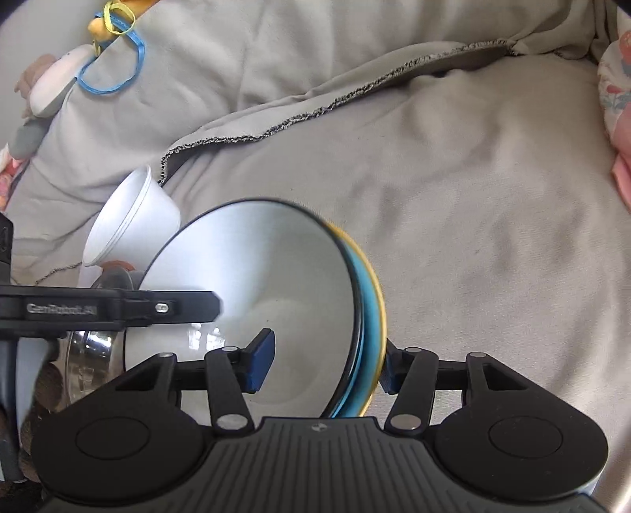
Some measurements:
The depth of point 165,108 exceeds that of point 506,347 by 10.0 inches.
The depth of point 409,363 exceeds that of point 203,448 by 1.6 inches.
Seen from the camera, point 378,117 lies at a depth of 11.3 inches.
